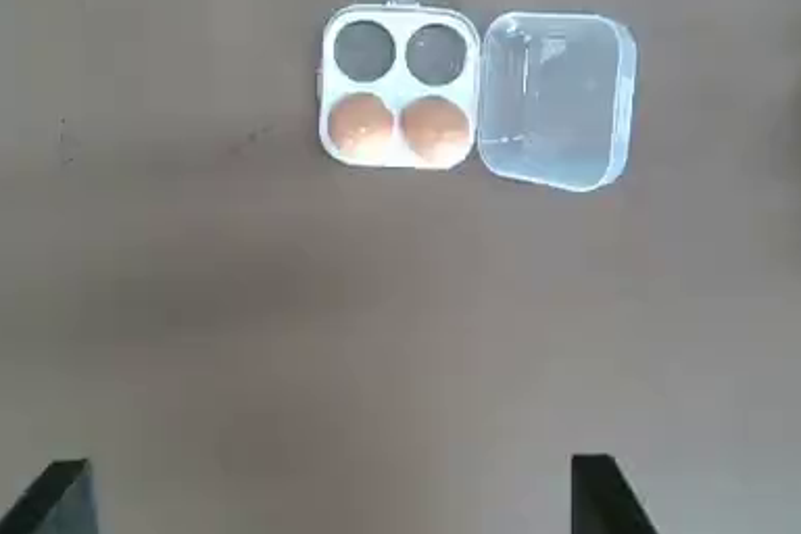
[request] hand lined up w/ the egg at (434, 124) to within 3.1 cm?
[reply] nope
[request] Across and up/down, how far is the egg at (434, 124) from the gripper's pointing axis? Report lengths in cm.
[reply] right by 3.9 cm, up by 4.8 cm
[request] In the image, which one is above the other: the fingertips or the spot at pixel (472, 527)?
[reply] the fingertips
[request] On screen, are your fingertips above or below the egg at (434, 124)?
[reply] below
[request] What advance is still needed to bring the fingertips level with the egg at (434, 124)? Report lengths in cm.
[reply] approx. 36.2 cm
